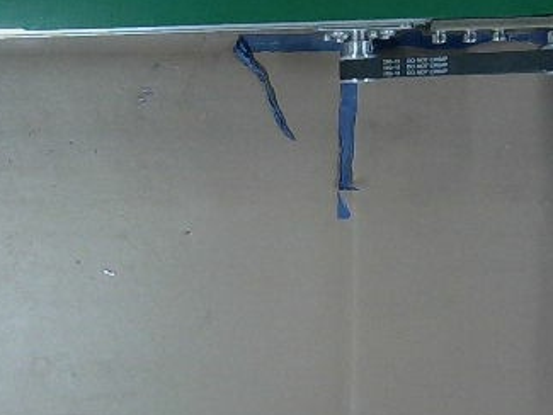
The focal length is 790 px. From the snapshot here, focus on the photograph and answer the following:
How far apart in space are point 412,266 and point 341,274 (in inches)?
1.66

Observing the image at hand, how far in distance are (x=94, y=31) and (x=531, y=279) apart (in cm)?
28.3

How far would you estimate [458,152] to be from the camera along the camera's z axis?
0.458 metres

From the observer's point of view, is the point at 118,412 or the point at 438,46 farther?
the point at 118,412

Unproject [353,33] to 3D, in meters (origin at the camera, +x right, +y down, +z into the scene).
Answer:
(0.038, -0.088, 0.398)

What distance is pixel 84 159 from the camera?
46.3cm

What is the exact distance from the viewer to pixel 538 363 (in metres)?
0.473

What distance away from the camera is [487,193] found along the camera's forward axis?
461mm

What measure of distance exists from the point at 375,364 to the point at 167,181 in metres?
0.165

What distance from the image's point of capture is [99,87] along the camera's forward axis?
0.458 m

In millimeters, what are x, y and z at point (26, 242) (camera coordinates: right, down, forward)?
(-149, 21, 470)

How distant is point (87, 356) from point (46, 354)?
0.082ft

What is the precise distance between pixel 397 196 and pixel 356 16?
122 mm

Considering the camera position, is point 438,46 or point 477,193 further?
point 477,193

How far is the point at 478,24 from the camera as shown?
37.6cm

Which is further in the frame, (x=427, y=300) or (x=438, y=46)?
(x=427, y=300)

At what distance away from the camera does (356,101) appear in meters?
0.456

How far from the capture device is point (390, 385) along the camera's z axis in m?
0.476

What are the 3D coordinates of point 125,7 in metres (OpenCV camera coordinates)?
(-0.074, -0.097, 0.384)

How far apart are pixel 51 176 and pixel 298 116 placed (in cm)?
14.9

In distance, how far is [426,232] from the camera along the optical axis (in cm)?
46.4
